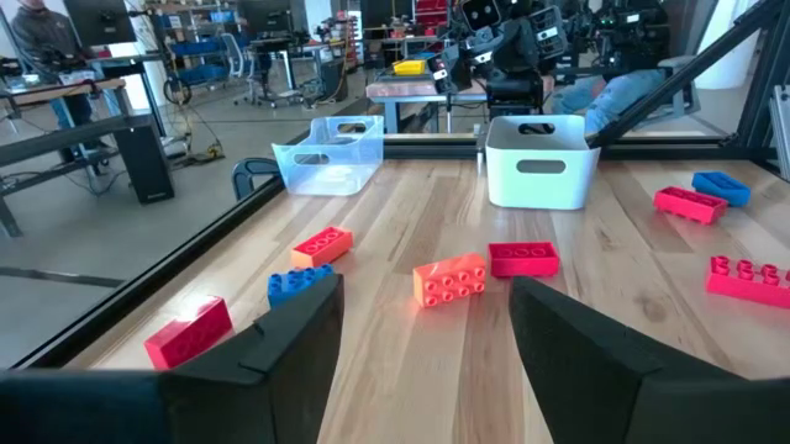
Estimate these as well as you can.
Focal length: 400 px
### is the orange block at (x=448, y=279) on the left of the claw?
nope

### Taking the orange block at (x=448, y=279) as reference, does the red block at (x=188, y=337) lie to the right or left of it in the picture?
left

### To increase the distance from the red block at (x=188, y=337), which vertical direction in the image should the gripper take?
up

